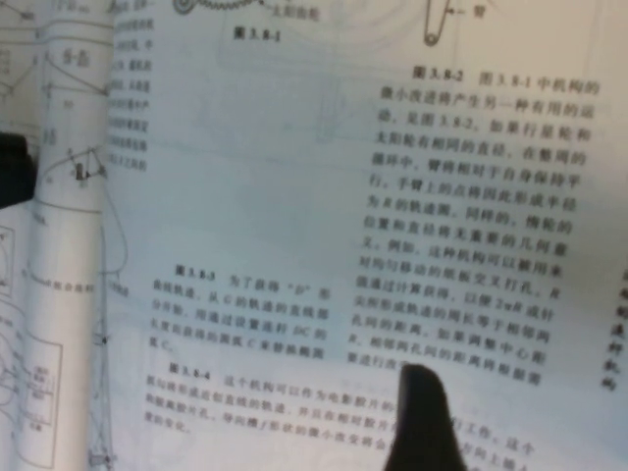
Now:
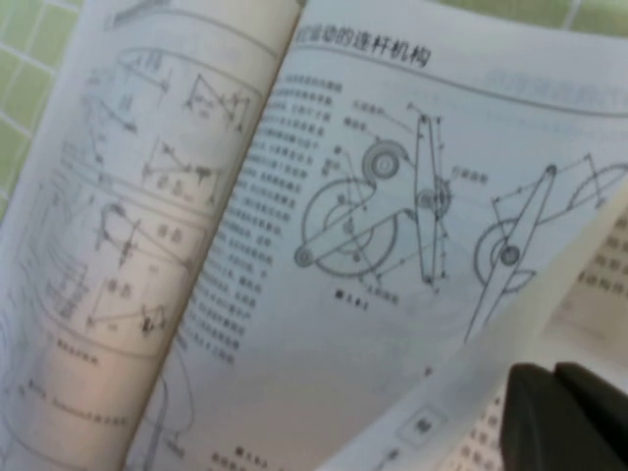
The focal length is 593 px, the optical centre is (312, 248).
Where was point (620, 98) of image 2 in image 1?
out of view
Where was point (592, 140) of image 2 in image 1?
out of view
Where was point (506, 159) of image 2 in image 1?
out of view
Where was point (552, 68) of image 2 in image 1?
out of view
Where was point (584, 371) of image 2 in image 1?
on the gripper
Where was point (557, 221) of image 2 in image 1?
out of view
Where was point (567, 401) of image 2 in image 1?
on the gripper
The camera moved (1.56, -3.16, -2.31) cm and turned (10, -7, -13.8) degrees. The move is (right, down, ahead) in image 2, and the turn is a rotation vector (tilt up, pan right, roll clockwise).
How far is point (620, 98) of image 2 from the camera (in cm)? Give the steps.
Same point in image 1: out of view, so can't triangulate
Depth ≈ 15.0 cm
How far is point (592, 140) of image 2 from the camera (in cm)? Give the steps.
Same point in image 1: out of view, so can't triangulate
Depth ≈ 15.0 cm
